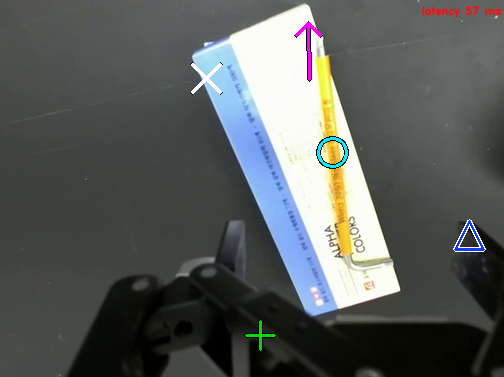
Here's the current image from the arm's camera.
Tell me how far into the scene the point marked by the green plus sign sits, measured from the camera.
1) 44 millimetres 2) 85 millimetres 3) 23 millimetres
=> 2
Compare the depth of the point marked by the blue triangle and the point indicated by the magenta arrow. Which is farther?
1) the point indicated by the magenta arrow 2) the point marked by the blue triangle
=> 1
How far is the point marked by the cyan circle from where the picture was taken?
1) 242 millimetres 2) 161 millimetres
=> 1
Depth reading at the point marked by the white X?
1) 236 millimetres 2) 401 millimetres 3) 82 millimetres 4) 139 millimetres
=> 1
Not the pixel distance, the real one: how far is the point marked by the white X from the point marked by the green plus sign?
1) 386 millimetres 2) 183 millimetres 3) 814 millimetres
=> 2
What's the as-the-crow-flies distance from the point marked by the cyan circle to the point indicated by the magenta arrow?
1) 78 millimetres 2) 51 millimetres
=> 1
